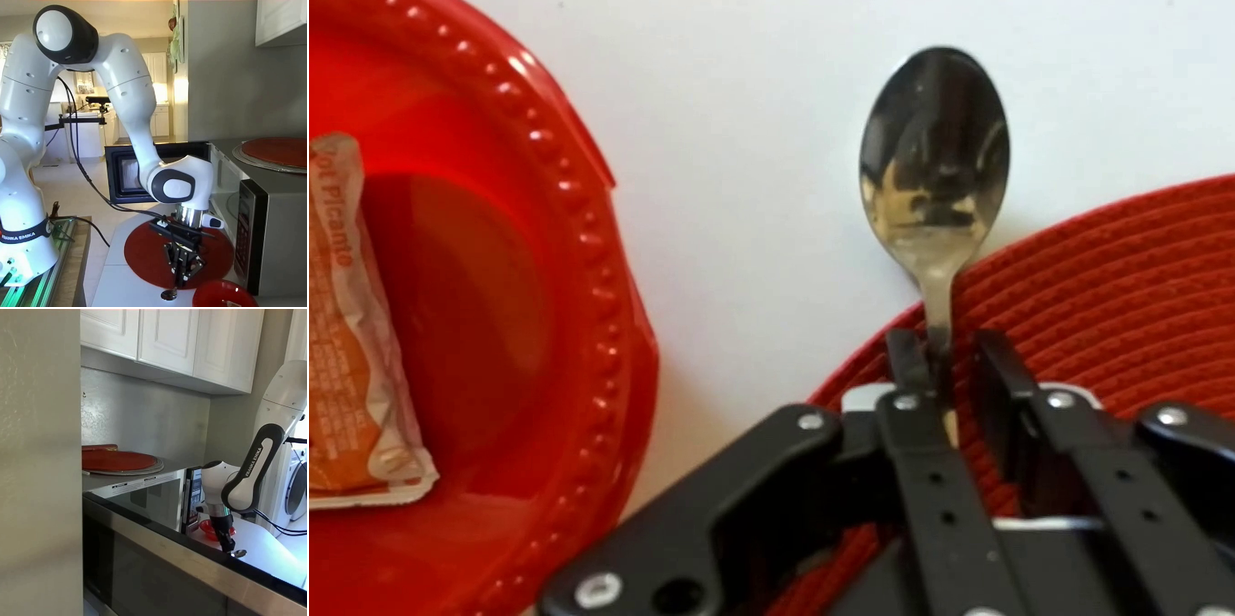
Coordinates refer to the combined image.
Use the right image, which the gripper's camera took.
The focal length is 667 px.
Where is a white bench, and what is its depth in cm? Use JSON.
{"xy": [751, 143], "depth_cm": 17.2}
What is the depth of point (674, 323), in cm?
17.5
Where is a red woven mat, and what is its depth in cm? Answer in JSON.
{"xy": [1224, 307], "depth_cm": 17.3}
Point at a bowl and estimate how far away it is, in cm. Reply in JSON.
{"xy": [592, 266], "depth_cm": 12.7}
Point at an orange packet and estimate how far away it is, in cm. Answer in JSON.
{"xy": [327, 325], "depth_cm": 16.0}
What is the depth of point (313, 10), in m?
0.130
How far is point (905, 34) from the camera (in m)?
0.170
